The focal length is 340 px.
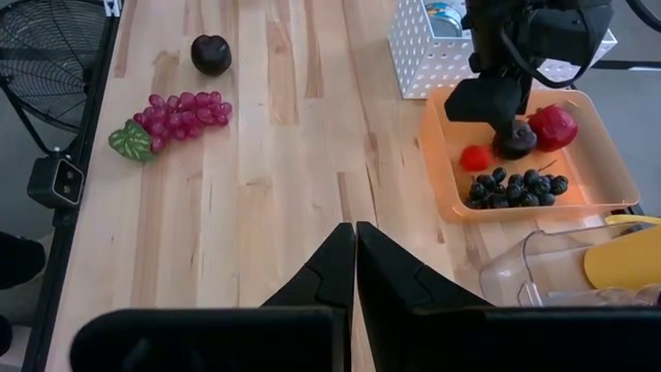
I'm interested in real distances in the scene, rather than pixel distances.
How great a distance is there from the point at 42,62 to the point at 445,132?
120.9cm

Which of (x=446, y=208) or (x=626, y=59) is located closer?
(x=446, y=208)

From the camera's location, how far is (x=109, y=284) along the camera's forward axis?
0.370 metres

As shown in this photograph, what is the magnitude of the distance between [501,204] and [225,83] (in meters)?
0.424

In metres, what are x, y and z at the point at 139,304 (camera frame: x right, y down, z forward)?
(-0.206, 0.131, 0.366)

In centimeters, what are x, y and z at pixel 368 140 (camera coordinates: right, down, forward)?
(5.8, -6.6, 49.7)

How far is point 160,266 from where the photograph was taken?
0.385m

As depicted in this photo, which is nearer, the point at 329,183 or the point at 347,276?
the point at 347,276

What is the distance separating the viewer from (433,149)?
463 mm

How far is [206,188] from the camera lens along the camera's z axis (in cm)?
43.2

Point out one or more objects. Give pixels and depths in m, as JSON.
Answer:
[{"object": "small red fruit", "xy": [475, 157], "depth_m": 0.476}]

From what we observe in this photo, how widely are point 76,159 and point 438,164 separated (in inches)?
18.43

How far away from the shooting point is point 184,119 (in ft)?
1.417

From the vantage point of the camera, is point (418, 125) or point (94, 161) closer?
point (94, 161)

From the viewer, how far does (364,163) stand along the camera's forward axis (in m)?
0.478

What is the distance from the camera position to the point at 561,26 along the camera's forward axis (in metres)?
0.296

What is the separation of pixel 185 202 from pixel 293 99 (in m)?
0.216

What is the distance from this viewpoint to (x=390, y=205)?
456mm
